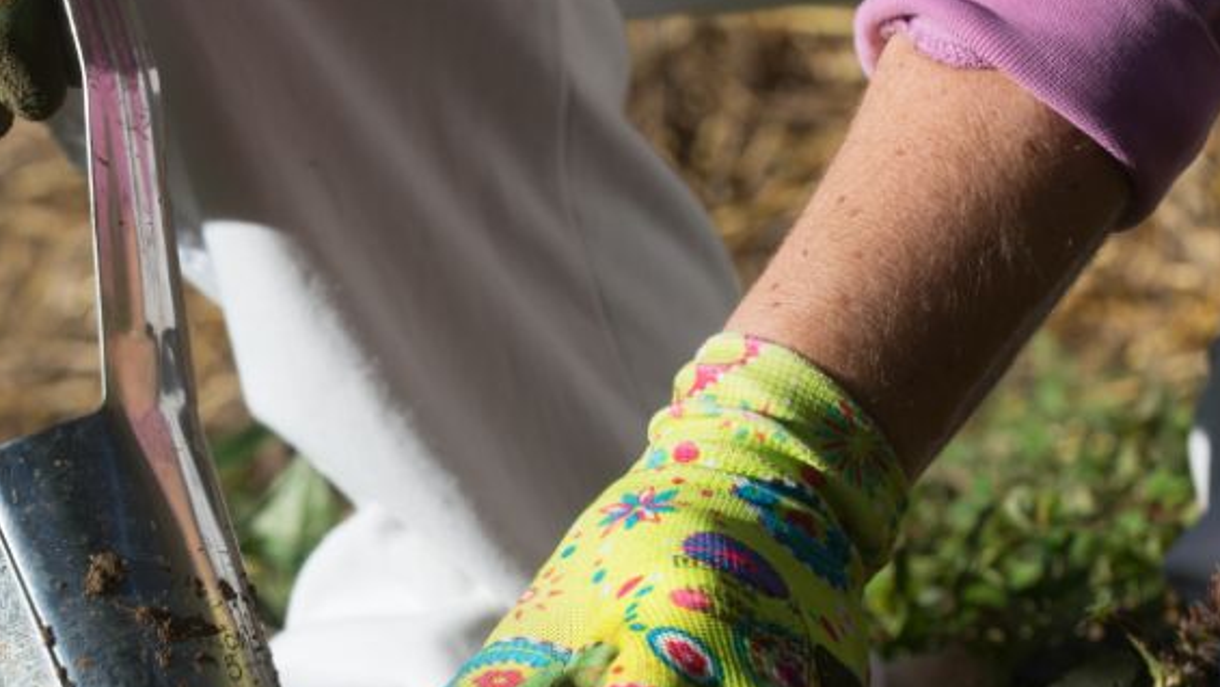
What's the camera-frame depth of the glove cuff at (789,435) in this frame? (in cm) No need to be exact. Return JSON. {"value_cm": 79}
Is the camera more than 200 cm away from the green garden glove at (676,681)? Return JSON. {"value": false}
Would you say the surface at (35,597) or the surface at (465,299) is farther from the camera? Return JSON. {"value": "surface at (465,299)"}
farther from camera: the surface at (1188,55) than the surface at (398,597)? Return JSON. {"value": false}
